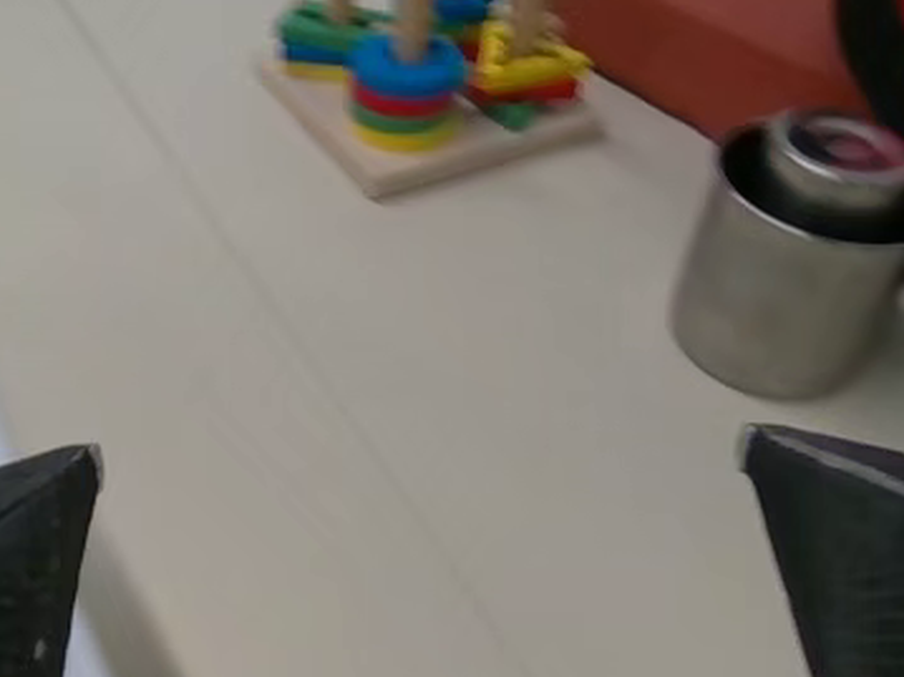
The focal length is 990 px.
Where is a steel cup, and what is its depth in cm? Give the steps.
Location: (796, 257)
Opposite edges: (707, 370), (880, 126)
Size in the image = sqrt((880 - 707)**2 + (370 - 126)**2) = 299 px
Real size ~ 10.2 cm
Depth = focal length * real size / size in the image = 990 * 10.2 / 299 = 33.8 cm
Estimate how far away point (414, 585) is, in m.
0.294
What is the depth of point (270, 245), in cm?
40.4
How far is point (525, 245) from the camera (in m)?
0.418
